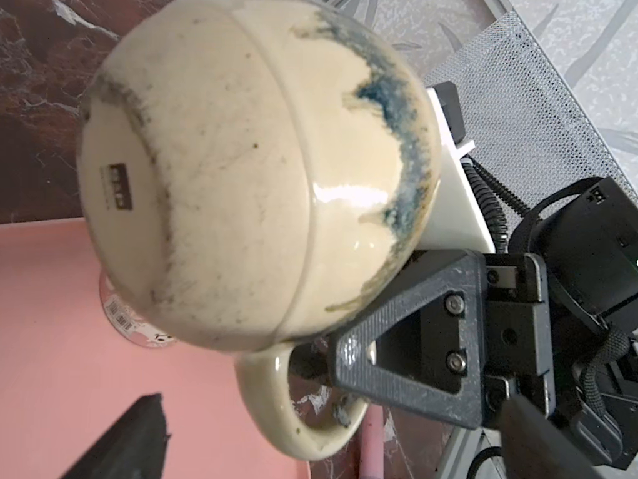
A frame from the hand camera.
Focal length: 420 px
The depth of the handle at (309, 442) relative to the cream mug at (259, 145), from the camera's perspective: farther.
the on-screen vertical direction for getting the cream mug at (259, 145) to the handle at (309, 442) is down
In image coordinates, the gripper lies on the following side of the cream mug at (259, 145): right.
